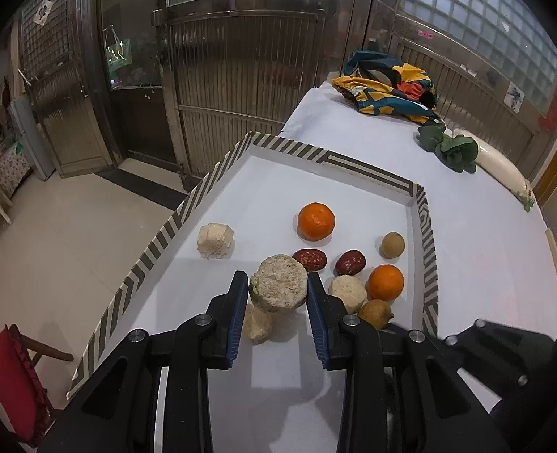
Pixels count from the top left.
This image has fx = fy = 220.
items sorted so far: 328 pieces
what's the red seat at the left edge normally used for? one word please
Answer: sitting
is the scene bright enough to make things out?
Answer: yes, it's well lit and easy to see.
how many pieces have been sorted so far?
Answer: 328 pieces have been sorted so far.
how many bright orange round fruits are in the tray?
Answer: two of them
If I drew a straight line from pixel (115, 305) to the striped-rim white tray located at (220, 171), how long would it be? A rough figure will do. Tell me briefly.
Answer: roughly 16 cm
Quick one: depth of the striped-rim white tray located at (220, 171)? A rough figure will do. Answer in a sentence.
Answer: That's 22 cm.
